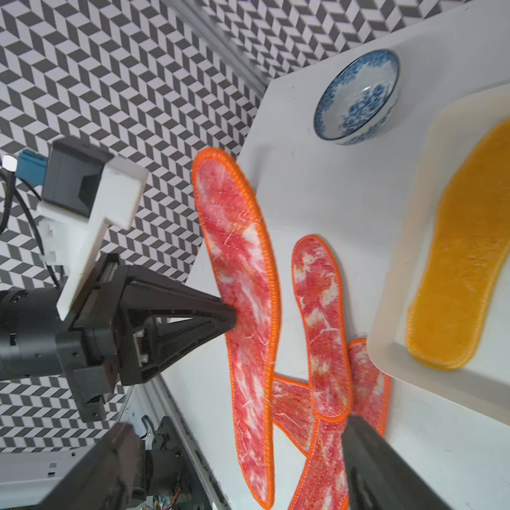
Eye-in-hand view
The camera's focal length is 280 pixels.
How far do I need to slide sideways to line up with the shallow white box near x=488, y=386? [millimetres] 222 mm right
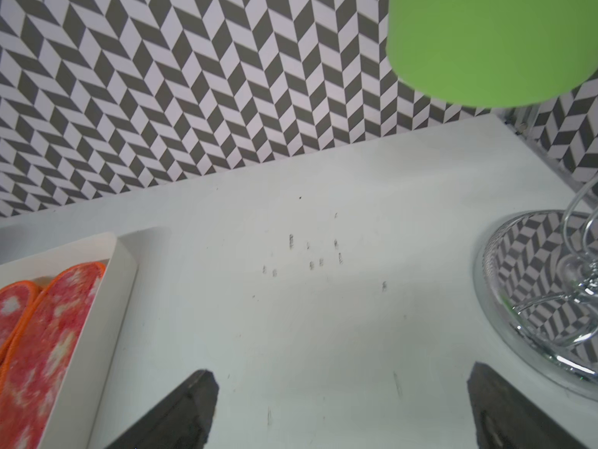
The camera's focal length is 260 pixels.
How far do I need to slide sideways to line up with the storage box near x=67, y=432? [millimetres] 187 mm left
